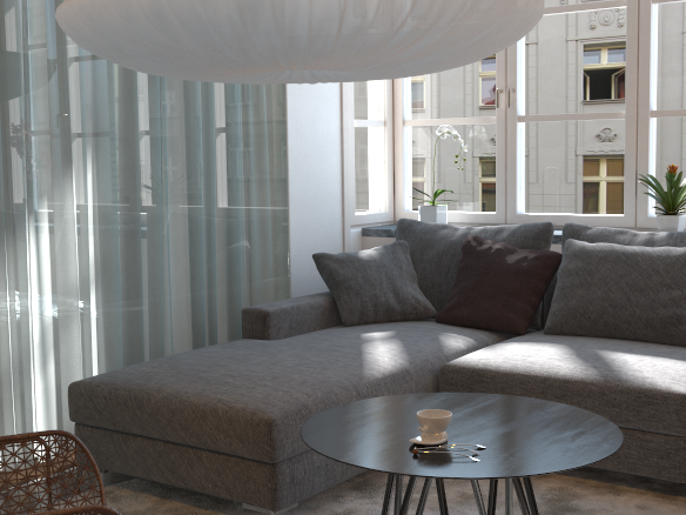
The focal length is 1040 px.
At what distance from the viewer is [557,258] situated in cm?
454

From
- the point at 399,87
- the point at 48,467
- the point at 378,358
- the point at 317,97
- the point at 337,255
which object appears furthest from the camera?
the point at 399,87

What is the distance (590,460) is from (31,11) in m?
2.56

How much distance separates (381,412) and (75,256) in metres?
1.60

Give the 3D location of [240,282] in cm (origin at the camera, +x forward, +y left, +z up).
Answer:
(479, 48, -12)

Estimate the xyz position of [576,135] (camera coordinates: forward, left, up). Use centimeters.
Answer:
(6316, -1409, 735)

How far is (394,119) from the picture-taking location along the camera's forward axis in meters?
5.79

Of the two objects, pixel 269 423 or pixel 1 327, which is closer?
pixel 269 423

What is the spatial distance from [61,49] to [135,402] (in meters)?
1.37

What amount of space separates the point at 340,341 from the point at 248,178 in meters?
1.00

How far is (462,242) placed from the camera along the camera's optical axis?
16.0 feet

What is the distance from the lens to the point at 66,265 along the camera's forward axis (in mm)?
3959

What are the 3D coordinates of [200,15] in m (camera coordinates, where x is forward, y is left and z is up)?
(2.58, 0.35, 0.60)

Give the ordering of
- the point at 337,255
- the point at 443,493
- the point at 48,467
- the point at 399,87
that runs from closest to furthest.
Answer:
the point at 443,493 → the point at 48,467 → the point at 337,255 → the point at 399,87

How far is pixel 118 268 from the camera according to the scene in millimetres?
4175

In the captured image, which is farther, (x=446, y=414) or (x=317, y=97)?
(x=317, y=97)

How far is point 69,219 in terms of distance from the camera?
13.0 feet

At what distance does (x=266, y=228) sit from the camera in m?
4.93

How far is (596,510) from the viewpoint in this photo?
11.4 ft

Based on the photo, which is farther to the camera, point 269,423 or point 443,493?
point 269,423

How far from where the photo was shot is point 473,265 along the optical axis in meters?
4.67

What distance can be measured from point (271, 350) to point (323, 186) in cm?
143

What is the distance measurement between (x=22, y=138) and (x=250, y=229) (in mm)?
1333
